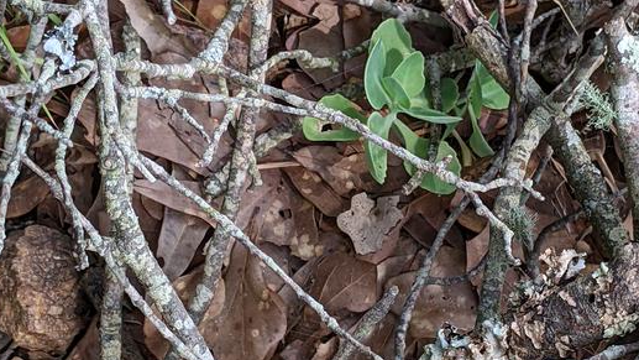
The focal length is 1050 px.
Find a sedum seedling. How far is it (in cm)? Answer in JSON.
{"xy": [412, 108], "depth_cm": 51.6}
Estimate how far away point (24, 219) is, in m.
0.552
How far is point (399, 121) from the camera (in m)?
0.525
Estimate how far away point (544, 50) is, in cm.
52.1
